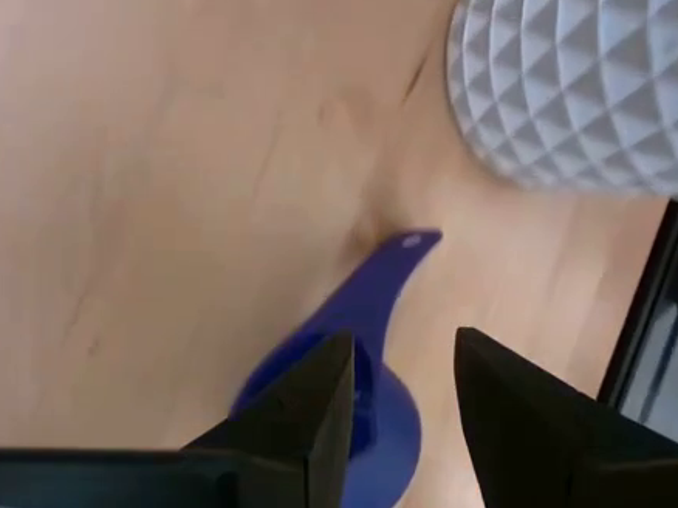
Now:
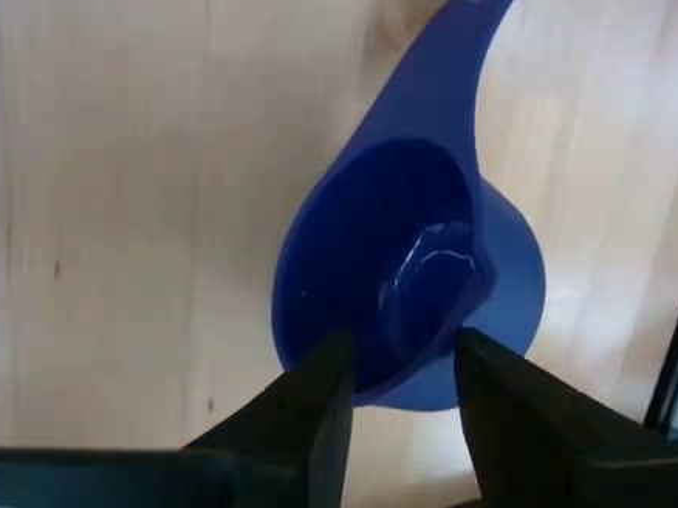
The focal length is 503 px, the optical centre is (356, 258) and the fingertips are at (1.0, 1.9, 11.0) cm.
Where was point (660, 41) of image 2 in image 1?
[550, 285]
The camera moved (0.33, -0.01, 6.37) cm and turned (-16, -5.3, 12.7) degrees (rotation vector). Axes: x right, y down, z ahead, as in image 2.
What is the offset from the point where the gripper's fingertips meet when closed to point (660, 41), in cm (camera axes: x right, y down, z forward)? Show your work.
In image 1: (550, 285)
Lens distortion: small
With the camera's turn undone = (550, 285) rotated by (16, 5.3, -12.7) degrees = (599, 89)
Shift in x = 599 - 660 = -61 px
Pixels from centre = 599 - 356 = 243 px
Depth = (focal length * move right - pixels from centre * move ahead) / shift = (503 * 0.33 - 243 * 6.37) / (-61) = (165.99 - 1547.91) / (-61) = -1381.92 / (-61) = 22.7 cm
Right of the camera ~ 14.0 cm
Down from the camera ~ -9.9 cm
Offset = (right, down, depth) - fingertips = (14.0, -9.9, 22.7) - (1.0, 1.9, 11.0) = (13.0, -11.8, 11.7) cm
Between the fingers? no
